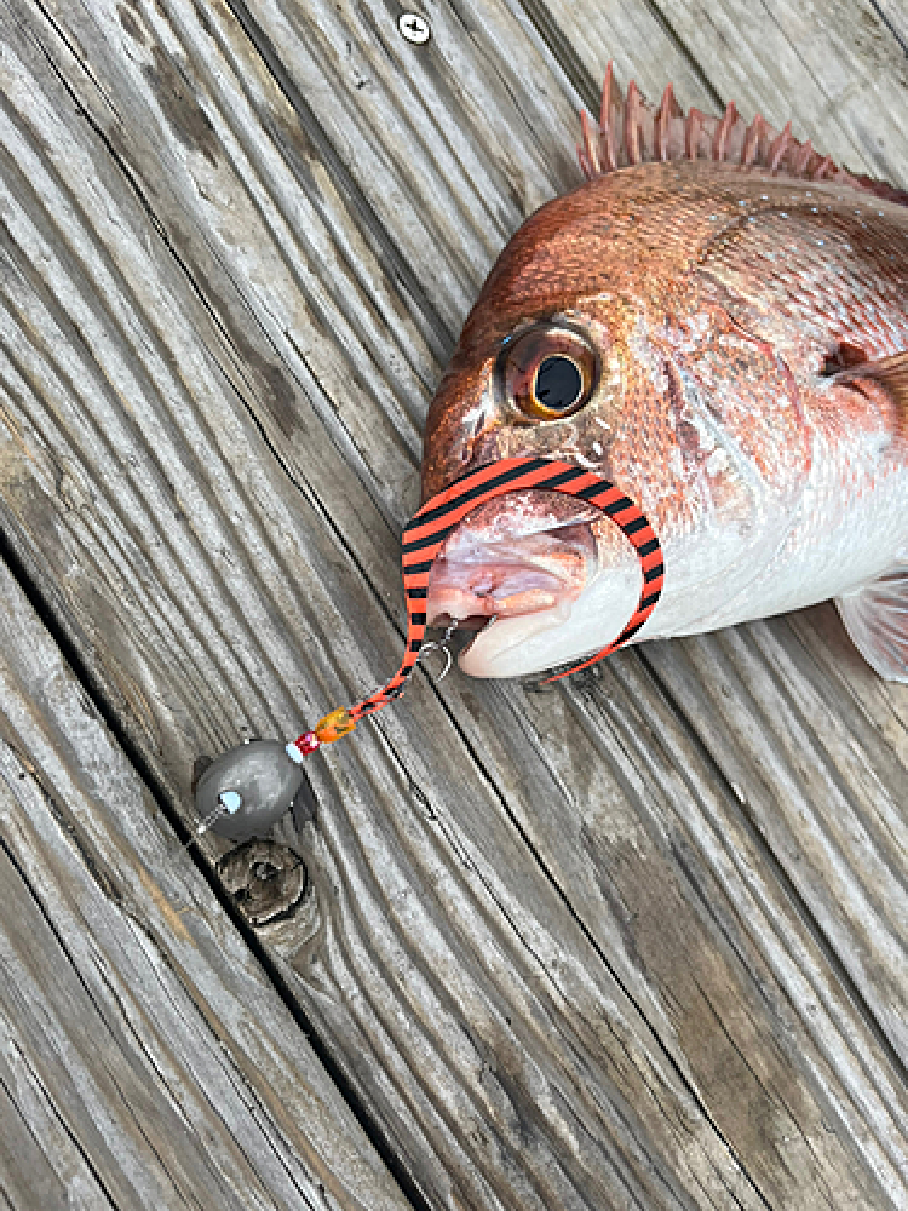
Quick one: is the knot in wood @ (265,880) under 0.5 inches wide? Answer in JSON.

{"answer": false}

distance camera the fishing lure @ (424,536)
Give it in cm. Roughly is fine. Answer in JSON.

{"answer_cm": 31}

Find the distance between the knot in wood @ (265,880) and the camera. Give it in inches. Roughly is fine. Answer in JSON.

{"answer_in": 14}

